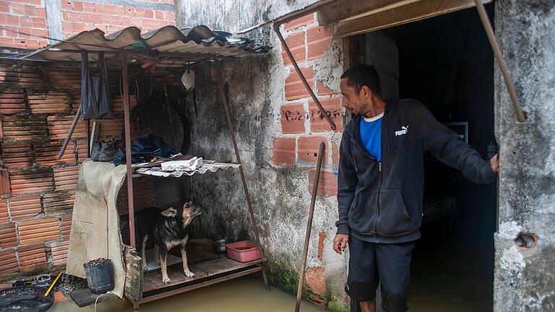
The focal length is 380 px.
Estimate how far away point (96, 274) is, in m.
3.713
